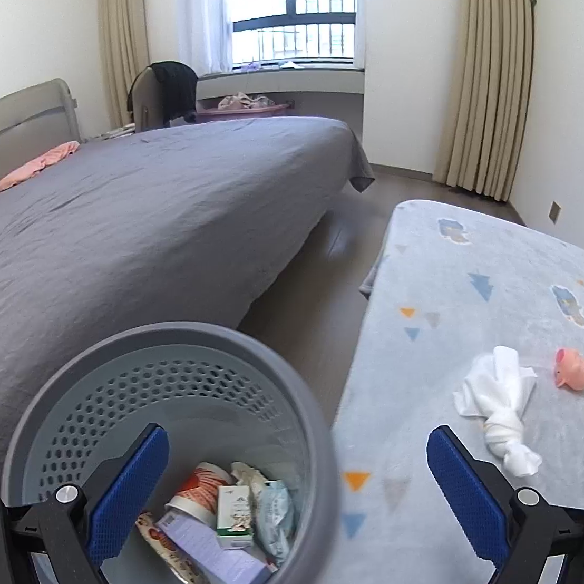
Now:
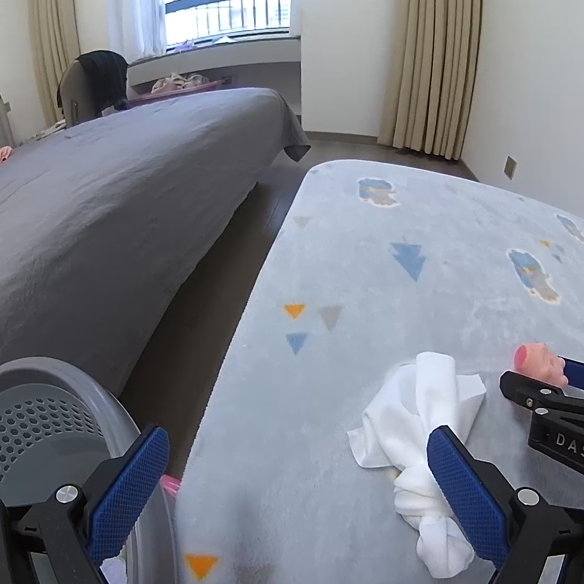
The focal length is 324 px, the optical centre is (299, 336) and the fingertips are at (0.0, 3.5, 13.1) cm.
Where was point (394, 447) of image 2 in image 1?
[485, 400]
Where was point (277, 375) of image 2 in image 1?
[401, 352]
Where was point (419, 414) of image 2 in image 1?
[499, 380]
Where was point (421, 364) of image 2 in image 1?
[497, 353]
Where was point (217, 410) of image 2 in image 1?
[362, 371]
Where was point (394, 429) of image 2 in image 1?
[485, 389]
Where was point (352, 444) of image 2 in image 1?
[455, 400]
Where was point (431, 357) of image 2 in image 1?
[503, 349]
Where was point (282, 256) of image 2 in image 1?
[392, 273]
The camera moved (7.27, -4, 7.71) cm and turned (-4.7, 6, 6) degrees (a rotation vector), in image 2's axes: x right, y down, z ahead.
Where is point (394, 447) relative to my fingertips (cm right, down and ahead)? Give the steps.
In image 1: (485, 400)
Lens distortion: large, but it has little effect on this depth
Corrected for the turn = (485, 400) rotated by (4.7, -6, -6) degrees = (445, 353)
Parallax in y = 353 - 447 = -94 px
Pixels from centre = 353 - 336 = 17 px
Depth = (focal length * move down - pixels from centre * move ahead) / parallax = (324 * (-4) - 17 * 7.71) / (-94) = (-1296 - 131.07) / (-94) = -1427.07 / (-94) = 15.2 cm
Right of the camera ≈ 4.8 cm
Down from the camera ≈ 5.6 cm
From the fingertips = (right, down, depth) - fingertips = (4.8, 5.6, 15.2) - (0.0, 3.5, 13.1) = (4.8, 2.1, 2.1) cm
Between the fingers? no
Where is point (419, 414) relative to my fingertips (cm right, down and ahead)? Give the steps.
In image 1: (499, 380)
Lens distortion: large, but it has little effect on this depth
Corrected for the turn = (499, 380) rotated by (4.7, -6, -6) degrees = (456, 333)
Parallax in y = 333 - 414 = -81 px
Pixels from centre = 333 - 336 = -3 px
Depth = (focal length * move down - pixels from centre * move ahead) / parallax = (324 * (-4) - (-3) * 7.71) / (-81) = (-1296 - (-23.13)) / (-81) = -1272.87 / (-81) = 15.7 cm
Right of the camera ≈ 6.3 cm
Down from the camera ≈ 4.0 cm
From the fingertips = (right, down, depth) - fingertips = (6.3, 4.0, 15.7) - (0.0, 3.5, 13.1) = (6.3, 0.5, 2.6) cm
Between the fingers? no
